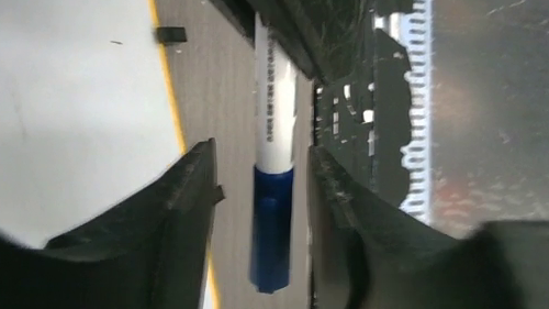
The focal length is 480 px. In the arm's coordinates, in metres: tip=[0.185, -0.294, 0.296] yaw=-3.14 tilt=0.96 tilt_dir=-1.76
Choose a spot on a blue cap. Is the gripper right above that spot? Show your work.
Blue cap: pixel (271, 224)
Going straight down, the gripper lands at: (258, 153)
Error right in the image ~ -0.004 m
Error up in the image ~ -0.016 m
Image right, in the arm's axes = (cos(yaw), sin(yaw)) = (cos(-3.14), sin(-3.14)) = (-1.000, -0.002)
Image up, in the arm's axes = (-sin(yaw), cos(yaw)) = (0.002, -1.000)
Move = error right * image right + error up * image up = -0.004 * (-1.000, -0.002) + (-0.016) * (0.002, -1.000) = (0.004, 0.016) m
Goal = tip + move = (0.185, -0.294) + (0.004, 0.016) = (0.189, -0.278) m
Length of the move = sqrt(0.004**2 + 0.016**2) = 0.016 m
Lined up (within 0.02 m)? 0.016 < 0.02, so yes
